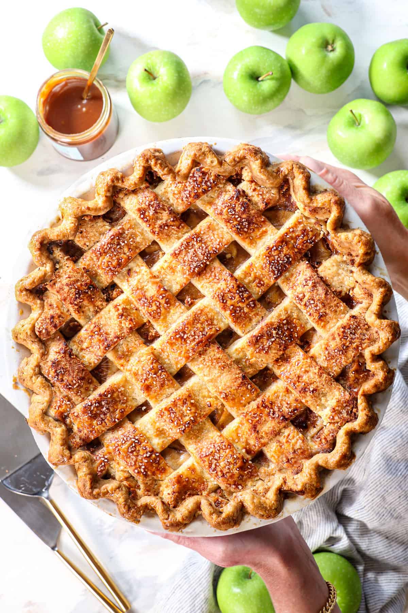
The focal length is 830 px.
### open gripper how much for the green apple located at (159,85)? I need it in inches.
2.7

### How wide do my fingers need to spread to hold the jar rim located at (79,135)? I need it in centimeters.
7.5

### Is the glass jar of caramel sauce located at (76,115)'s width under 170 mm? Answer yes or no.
Yes

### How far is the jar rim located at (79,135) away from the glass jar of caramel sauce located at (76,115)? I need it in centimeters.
4.0

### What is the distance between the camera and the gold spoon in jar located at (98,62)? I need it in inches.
31.5

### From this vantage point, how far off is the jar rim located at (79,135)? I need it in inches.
32.0

